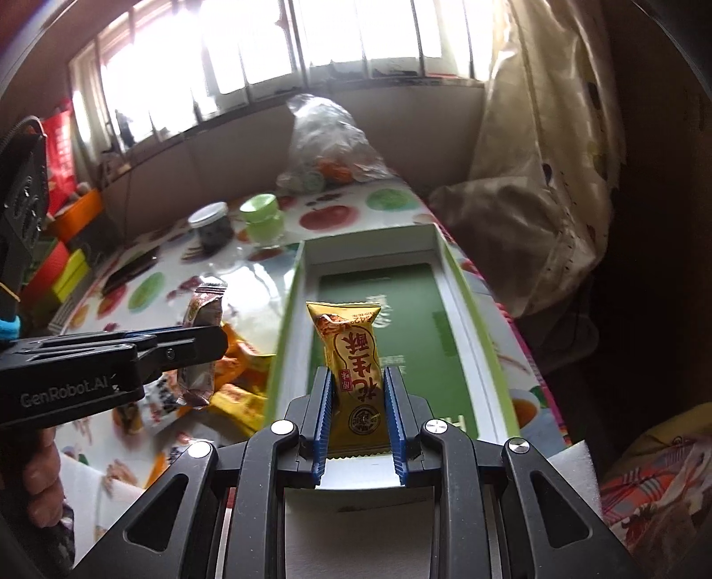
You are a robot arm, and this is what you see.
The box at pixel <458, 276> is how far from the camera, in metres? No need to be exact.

Looks like 0.22 metres.

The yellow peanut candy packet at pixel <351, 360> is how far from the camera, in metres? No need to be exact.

Looks like 0.12 metres.

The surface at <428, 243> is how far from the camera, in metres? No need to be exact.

Looks like 0.29 metres.

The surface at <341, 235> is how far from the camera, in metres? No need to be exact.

Looks like 0.29 metres.

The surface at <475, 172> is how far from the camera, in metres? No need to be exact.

Looks like 0.57 metres.

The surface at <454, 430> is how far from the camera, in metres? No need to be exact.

Looks like 0.07 metres.

